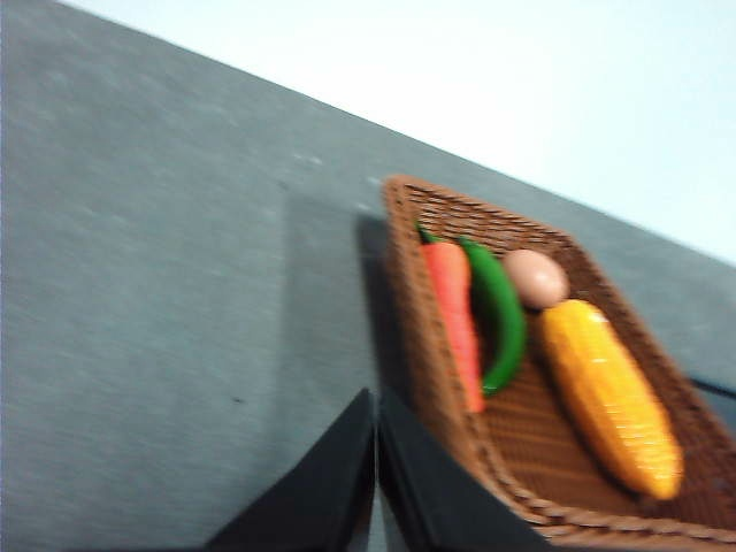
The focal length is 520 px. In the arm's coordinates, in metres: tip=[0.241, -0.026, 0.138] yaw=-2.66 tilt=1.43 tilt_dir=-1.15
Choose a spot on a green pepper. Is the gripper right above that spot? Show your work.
Green pepper: pixel (500, 312)
Spot straight below the gripper: below the picture
Error right in the picture ≈ 0.124 m
Error up in the picture ≈ 0.215 m
Picture right, in the arm's axes = (cos(yaw), sin(yaw)) = (cos(-2.66), sin(-2.66)) = (-0.886, -0.463)
Picture up, in the arm's axes = (-sin(yaw), cos(yaw)) = (0.463, -0.886)
Move = error right × picture right + error up × picture up = 0.124 × (-0.886, -0.463) + 0.215 × (0.463, -0.886) = (-0.010, -0.248) m
Goal = tip + move = (0.241, -0.026) + (-0.010, -0.248) = (0.231, -0.274) m
Length of the move = √((-0.010)² + (-0.248)²) = 0.248 m
Lined up (within 0.02 m)? 0.248 ≥ 0.02, so no
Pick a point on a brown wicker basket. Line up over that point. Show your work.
Brown wicker basket: pixel (460, 381)
Spot straight below the gripper: below the picture
Error right in the picture ≈ 0.062 m
Error up in the picture ≈ 0.093 m
Picture right, in the arm's axes = (cos(yaw), sin(yaw)) = (cos(-2.66), sin(-2.66)) = (-0.886, -0.463)
Picture up, in the arm's axes = (-sin(yaw), cos(yaw)) = (0.463, -0.886)
Move = error right × picture right + error up × picture up = 0.062 × (-0.886, -0.463) + 0.093 × (0.463, -0.886) = (-0.012, -0.111) m
Goal = tip + move = (0.241, -0.026) + (-0.012, -0.111) = (0.229, -0.137) m
Length of the move = √((-0.012)² + (-0.111)²) = 0.112 m
Lined up before moving (within 0.02 m)? 0.112 ≥ 0.02, so no
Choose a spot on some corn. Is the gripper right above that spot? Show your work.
Corn: pixel (610, 397)
Spot straight below the gripper: below the picture
Error right in the picture ≈ 0.179 m
Error up in the picture ≈ 0.148 m
Picture right, in the arm's axes = (cos(yaw), sin(yaw)) = (cos(-2.66), sin(-2.66)) = (-0.886, -0.463)
Picture up, in the arm's axes = (-sin(yaw), cos(yaw)) = (0.463, -0.886)
Move = error right × picture right + error up × picture up = 0.179 × (-0.886, -0.463) + 0.148 × (0.463, -0.886) = (-0.090, -0.214) m
Goal = tip + move = (0.241, -0.026) + (-0.090, -0.214) = (0.151, -0.240) m
Length of the move = √((-0.090)² + (-0.214)²) = 0.232 m
Lined up (within 0.02 m)? 0.232 ≥ 0.02, so no
